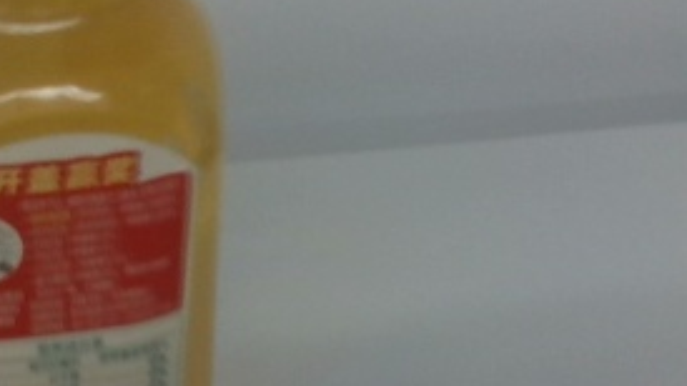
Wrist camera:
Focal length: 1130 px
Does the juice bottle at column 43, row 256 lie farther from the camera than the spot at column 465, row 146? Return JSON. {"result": false}
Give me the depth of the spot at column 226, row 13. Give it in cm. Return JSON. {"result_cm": 42.5}
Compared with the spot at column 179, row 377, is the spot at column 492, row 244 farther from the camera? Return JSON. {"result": true}
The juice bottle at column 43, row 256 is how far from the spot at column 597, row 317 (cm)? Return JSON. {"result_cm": 22.6}
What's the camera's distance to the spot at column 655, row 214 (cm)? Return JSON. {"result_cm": 41.4}
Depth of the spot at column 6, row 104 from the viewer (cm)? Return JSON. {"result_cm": 16.5}
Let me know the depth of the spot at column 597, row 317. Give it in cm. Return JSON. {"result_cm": 36.2}
